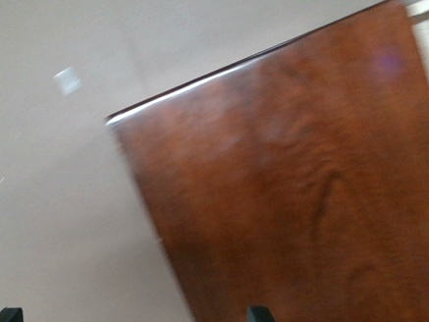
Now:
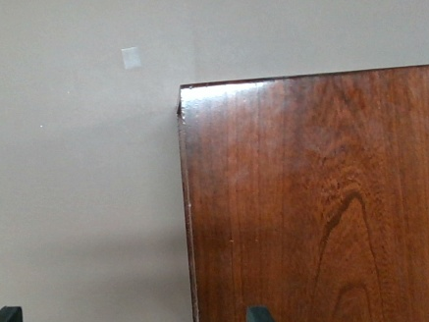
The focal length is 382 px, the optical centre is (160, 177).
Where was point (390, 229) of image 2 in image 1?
[383, 199]
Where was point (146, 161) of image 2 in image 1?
[119, 182]
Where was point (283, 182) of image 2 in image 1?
[250, 185]
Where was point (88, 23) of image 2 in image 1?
[12, 58]
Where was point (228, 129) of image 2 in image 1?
[173, 147]
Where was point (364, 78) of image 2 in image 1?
[308, 43]
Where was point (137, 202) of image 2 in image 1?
[123, 226]
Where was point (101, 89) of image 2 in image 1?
[49, 123]
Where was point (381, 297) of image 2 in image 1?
[394, 273]
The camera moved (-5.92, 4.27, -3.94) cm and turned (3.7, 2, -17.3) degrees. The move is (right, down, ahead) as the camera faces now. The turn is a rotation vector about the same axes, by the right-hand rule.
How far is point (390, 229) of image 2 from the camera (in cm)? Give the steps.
Same point in image 1: (383, 199)
Lens distortion: small
Corrected for the turn = (383, 199) rotated by (-3.7, -2, 17.3) degrees = (348, 286)
Disparity in y = 286 - 229 = 57 px
Pixels from centre = 286 - 177 = 109 px
Depth = (focal length * move down - pixels from centre * move ahead) / disparity = (382 * 4.27 - 109 * (-3.94)) / 57 = (1631.14 - (-429.46)) / 57 = 2060.6 / 57 = 36.2 cm
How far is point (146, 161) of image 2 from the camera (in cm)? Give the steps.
Same point in image 1: (119, 182)
Lens distortion: small
Corrected for the turn = (119, 182) rotated by (-3.7, -2, 17.3) degrees = (102, 192)
Disparity in x = 102 - 146 = -44 px
Pixels from centre = 102 - 160 = -58 px
Depth = (focal length * move right - pixels from centre * move ahead) / disparity = (382 * (-5.92) - (-58) * (-3.94)) / (-44) = (-2261.44 - 228.52) / (-44) = -2489.96 / (-44) = 56.6 cm
